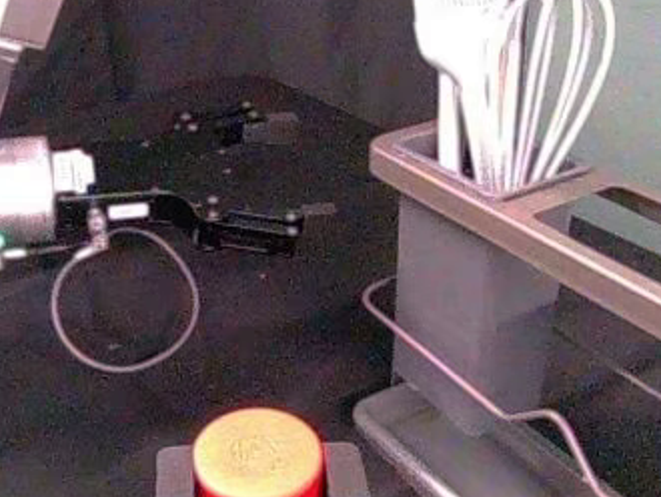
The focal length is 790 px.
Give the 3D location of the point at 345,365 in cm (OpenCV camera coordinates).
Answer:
(0.7, 6.7, 46.6)

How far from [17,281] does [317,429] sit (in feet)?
0.797

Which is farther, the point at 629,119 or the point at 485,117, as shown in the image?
the point at 629,119

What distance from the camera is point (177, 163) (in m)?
0.427

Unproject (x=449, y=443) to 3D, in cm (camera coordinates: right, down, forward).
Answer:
(5.6, 9.4, 40.6)

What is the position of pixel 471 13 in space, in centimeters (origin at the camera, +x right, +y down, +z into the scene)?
(5.4, -9.1, 30.9)

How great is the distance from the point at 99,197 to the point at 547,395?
26.1 cm

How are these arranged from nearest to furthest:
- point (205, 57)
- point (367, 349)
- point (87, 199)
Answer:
point (87, 199) → point (367, 349) → point (205, 57)

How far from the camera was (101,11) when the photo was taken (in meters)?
0.777

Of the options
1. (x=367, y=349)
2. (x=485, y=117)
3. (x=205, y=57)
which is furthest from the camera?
(x=205, y=57)

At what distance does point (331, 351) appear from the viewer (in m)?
0.476

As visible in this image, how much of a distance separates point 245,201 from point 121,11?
47.2 centimetres

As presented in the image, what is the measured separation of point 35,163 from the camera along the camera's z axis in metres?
0.384

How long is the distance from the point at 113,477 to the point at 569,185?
0.255 metres

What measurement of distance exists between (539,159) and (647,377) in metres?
0.207

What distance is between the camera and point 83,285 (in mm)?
524

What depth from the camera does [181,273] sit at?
1.748 feet

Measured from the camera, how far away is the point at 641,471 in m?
0.412

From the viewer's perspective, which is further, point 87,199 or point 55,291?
point 55,291

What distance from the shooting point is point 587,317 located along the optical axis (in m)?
0.514

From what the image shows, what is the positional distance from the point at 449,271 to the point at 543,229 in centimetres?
5.8

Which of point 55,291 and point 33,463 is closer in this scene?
point 33,463

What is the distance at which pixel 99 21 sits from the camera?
780mm
